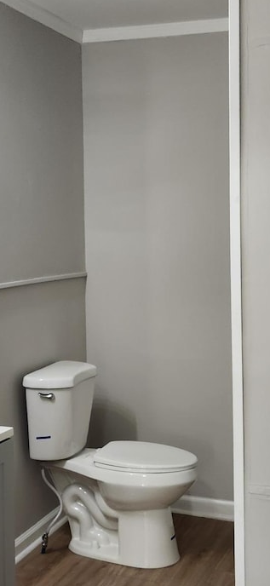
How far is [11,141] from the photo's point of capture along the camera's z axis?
3346 millimetres

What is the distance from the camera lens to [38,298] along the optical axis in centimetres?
361

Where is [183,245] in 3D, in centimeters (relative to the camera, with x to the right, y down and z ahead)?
(23, -22, 396)

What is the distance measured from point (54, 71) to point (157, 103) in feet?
1.70

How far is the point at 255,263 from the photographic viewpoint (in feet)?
7.24

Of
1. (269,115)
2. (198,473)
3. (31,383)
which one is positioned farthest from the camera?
(198,473)

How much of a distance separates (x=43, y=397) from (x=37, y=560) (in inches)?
27.8

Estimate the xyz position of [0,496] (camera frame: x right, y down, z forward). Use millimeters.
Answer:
(-388, 589, 2350)

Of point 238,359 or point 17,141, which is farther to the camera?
point 17,141

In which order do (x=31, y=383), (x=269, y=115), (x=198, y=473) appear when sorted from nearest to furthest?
1. (x=269, y=115)
2. (x=31, y=383)
3. (x=198, y=473)

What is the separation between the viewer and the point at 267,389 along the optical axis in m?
2.21

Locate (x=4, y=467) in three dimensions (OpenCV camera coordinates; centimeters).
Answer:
(-38, 51, 237)

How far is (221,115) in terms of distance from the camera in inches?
152

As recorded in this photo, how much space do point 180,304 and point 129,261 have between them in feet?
1.08

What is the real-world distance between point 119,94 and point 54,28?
1.53 ft

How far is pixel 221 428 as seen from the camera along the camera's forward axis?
3935 millimetres

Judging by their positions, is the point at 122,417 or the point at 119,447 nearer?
the point at 119,447

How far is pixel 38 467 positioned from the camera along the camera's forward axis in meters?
3.58

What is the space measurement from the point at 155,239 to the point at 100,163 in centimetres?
47

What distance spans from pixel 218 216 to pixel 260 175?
1.69m

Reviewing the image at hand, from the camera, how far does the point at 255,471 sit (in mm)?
2234

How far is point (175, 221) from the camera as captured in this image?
397cm

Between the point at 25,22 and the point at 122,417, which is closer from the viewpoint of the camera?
the point at 25,22
